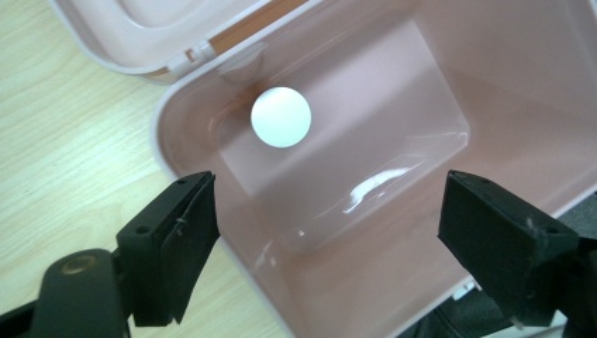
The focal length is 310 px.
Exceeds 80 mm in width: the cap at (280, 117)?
no
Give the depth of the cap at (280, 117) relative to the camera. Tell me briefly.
I'd estimate 203 mm.
